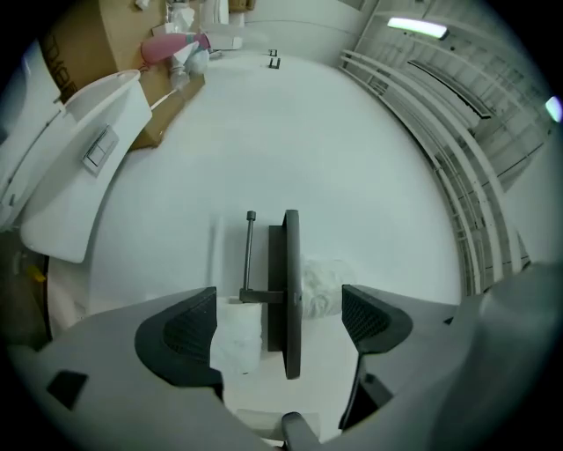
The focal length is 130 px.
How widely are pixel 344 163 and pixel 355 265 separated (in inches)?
15.55

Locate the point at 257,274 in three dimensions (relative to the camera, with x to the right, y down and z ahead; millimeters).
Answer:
(-55, 110, 283)

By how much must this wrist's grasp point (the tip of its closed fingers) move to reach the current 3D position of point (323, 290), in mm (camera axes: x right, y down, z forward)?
(55, 47, 77)

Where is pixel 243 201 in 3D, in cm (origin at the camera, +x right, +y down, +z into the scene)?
(-10.0, -6.1, 33.3)

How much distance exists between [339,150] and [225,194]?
1.653 feet

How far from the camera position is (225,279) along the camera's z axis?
10.71 inches

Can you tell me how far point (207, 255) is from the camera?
279 millimetres

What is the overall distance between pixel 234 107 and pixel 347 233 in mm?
712

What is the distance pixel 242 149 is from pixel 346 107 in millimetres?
948

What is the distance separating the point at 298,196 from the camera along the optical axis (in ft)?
1.241

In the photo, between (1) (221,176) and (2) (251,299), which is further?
(1) (221,176)

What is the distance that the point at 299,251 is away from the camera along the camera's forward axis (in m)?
0.202

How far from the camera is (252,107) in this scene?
498mm

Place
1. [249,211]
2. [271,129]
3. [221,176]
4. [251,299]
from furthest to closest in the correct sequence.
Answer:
[271,129] → [221,176] → [249,211] → [251,299]

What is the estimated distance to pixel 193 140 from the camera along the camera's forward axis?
364mm

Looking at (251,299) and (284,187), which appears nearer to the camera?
(251,299)

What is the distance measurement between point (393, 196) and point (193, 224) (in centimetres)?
76.4

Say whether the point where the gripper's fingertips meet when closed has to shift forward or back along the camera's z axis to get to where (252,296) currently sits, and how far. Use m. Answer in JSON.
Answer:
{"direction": "forward", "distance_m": 0.079}

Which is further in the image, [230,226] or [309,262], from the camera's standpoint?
[230,226]

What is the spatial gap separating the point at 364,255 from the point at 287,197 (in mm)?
287

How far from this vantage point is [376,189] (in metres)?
0.480

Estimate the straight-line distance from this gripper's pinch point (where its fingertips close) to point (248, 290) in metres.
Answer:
0.114

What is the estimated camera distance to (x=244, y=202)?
0.333 meters

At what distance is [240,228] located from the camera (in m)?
0.310

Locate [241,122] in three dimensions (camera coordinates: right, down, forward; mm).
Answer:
(-161, -406, 442)

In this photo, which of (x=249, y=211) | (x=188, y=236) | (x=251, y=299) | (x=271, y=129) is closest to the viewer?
(x=251, y=299)

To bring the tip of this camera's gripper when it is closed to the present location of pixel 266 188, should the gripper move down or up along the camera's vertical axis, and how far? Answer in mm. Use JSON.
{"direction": "up", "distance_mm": 154}
